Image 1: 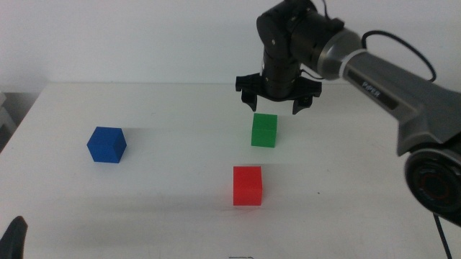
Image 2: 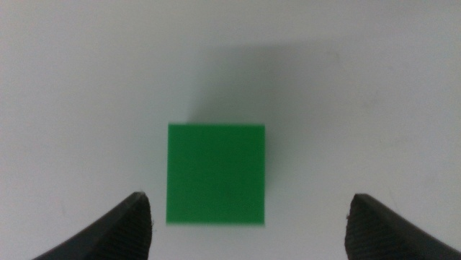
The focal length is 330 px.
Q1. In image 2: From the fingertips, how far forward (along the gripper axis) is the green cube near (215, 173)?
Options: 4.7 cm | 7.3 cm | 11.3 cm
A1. 4.7 cm

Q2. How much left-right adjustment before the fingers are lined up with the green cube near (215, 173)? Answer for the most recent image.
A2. left by 1.4 cm

